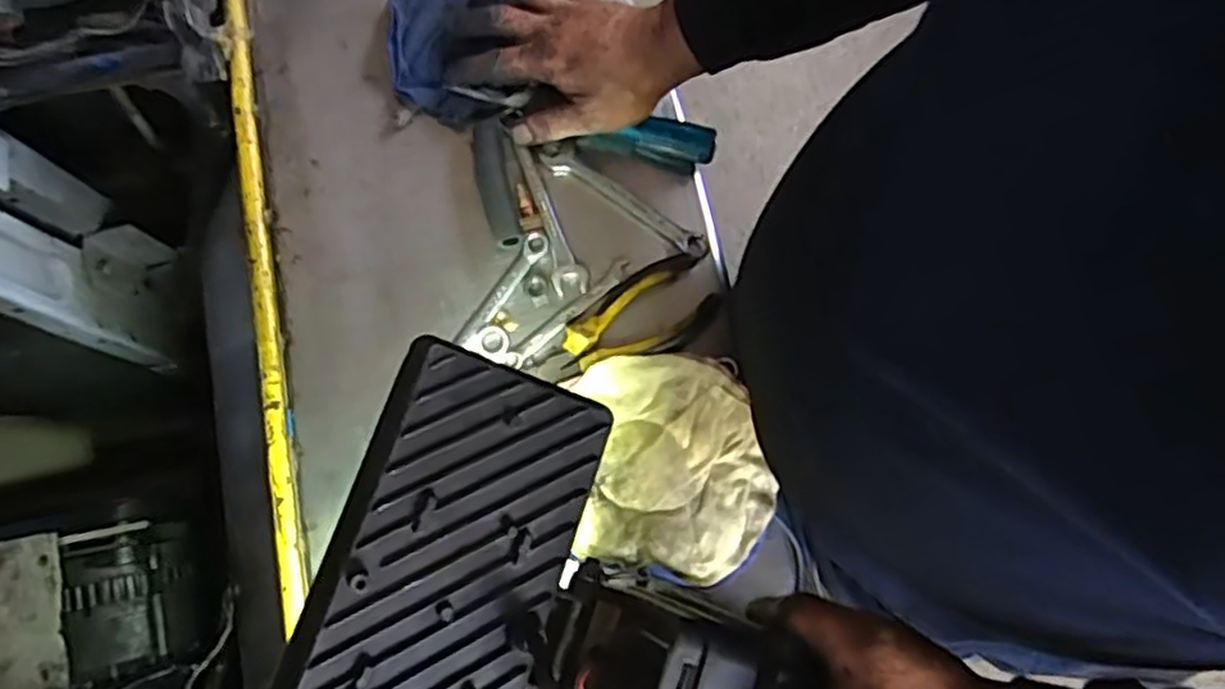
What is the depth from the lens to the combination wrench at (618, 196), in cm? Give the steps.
Opposite edges: (544, 146), (701, 256)
Real span across the view ≈ 13.8 cm
Span in pixels = sqrt((701 - 544)^2 + (256 - 146)^2) = 192 px
Focal length ≈ 800 px
Distance from the camera = focal length * real span / span in pixels = 800 * 13.8 / 192 = 57.5 cm
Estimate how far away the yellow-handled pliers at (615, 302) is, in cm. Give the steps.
Opposite edges: (523, 363), (692, 269)
Real span across the view ≈ 13.2 cm
Span in pixels = sqrt((692 - 523)^2 + (363 - 269)^2) = 193 px
Distance from the camera = focal length * real span / span in pixels = 800 * 13.2 / 193 = 54.7 cm
